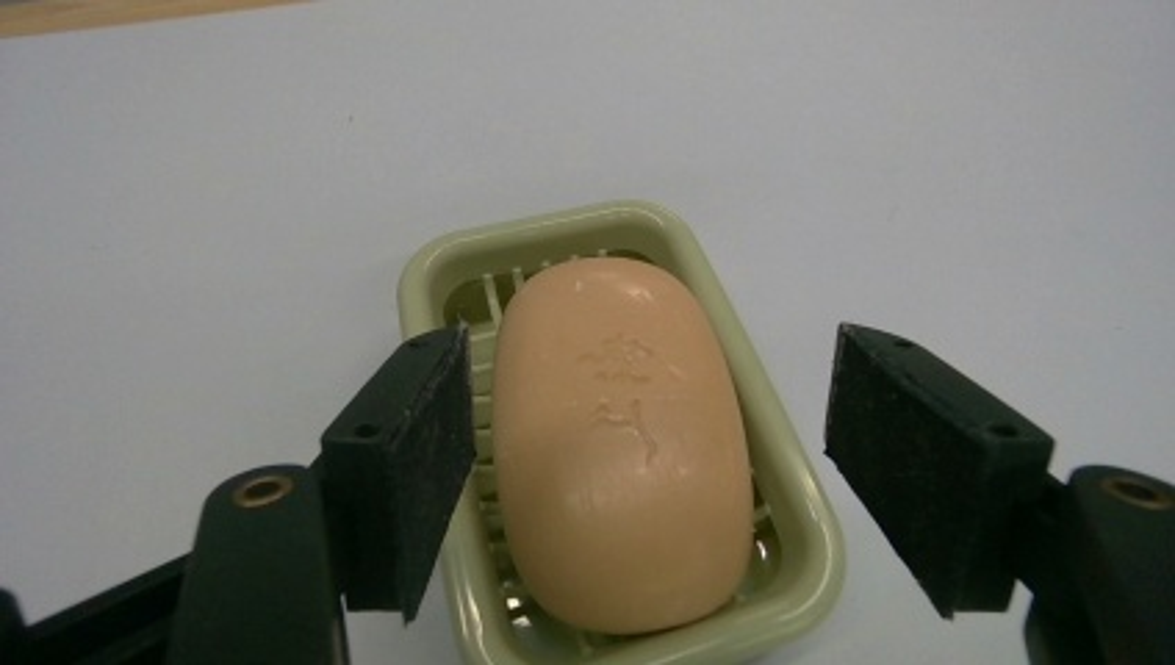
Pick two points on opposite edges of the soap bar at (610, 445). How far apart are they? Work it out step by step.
True size ≈ 5.3 cm
Endpoints: (495, 460), (743, 429)
Size in pixels = √((743 - 495)² + (460 - 429)²) = 250 px
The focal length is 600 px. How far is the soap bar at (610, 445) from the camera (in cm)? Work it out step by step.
Distance = focal length × true size / size in pixels = 600 × 5.3 / 250 = 12.7 cm
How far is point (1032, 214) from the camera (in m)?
0.225
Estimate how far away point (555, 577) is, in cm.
11.7
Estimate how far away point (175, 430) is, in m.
0.166
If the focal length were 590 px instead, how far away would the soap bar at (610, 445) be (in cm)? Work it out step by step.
Distance = focal length × true size / size in pixels = 590 × 5.3 / 250 = 12.5 cm
